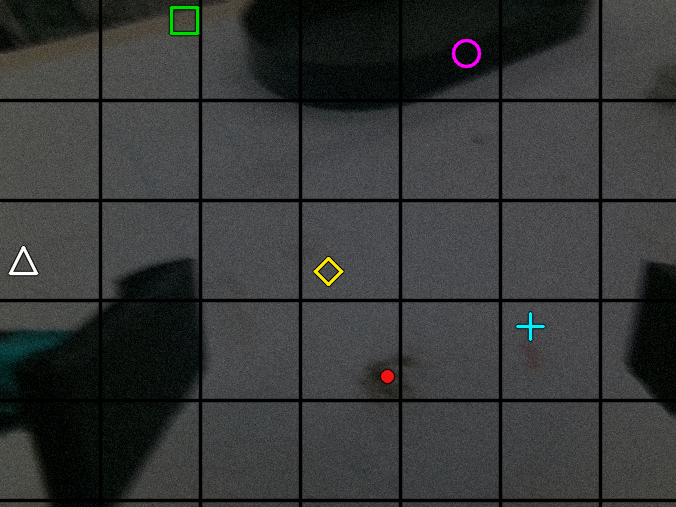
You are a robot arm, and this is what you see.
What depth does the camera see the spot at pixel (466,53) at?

About 295 mm.

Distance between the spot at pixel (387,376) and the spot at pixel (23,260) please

About 172 mm.

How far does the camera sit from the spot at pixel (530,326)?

About 183 mm.

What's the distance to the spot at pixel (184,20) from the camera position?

About 398 mm.

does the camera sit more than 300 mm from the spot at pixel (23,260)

Nope.

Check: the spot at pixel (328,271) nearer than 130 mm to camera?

Nope.

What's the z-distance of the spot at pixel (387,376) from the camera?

About 171 mm.

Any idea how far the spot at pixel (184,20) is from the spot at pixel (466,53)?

About 247 mm.

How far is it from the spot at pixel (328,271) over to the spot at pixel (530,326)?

About 89 mm.

